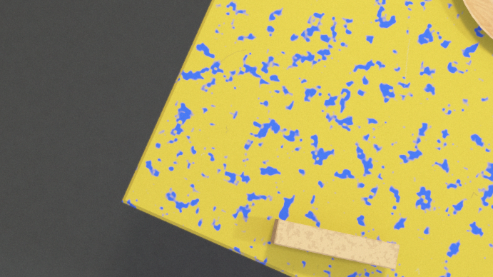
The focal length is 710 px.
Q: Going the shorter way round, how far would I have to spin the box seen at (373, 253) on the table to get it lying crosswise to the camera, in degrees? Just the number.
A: 12
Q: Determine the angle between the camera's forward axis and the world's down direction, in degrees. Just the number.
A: 6
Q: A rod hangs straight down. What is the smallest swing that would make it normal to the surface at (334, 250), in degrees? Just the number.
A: 0
